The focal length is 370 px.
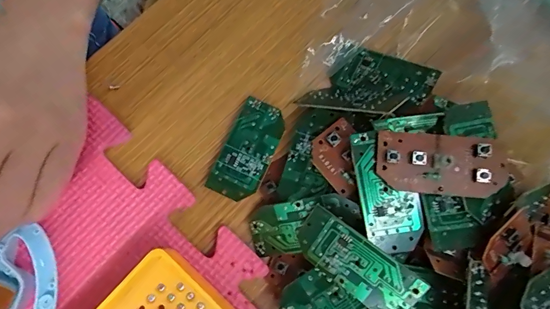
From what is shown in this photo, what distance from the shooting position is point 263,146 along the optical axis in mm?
216

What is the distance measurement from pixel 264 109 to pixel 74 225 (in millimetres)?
126

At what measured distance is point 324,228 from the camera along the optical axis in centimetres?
18.7

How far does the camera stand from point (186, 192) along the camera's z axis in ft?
0.679

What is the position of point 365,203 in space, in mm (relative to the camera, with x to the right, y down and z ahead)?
(45, 24, 189)

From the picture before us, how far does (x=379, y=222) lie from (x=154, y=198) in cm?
12.1

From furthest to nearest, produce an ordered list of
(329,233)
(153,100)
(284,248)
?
1. (153,100)
2. (284,248)
3. (329,233)

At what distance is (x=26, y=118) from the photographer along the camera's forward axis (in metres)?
0.163

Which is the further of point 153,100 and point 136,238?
point 153,100

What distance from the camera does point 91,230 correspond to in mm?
197

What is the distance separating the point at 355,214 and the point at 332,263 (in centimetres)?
2.8

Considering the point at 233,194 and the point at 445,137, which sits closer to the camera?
the point at 445,137

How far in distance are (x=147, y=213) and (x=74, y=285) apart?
0.054m

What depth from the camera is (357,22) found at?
0.671 ft

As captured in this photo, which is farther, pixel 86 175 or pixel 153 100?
pixel 153 100

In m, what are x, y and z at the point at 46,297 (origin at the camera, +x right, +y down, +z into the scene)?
(-0.111, 0.069, 0.171)

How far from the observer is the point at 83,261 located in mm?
193

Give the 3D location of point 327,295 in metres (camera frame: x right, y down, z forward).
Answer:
(0.026, 0.071, 0.189)

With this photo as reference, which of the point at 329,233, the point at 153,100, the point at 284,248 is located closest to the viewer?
the point at 329,233

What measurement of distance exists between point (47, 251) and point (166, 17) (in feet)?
0.516

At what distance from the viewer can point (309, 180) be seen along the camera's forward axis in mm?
206

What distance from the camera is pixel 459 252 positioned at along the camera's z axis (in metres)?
0.189

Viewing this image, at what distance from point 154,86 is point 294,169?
0.106 metres
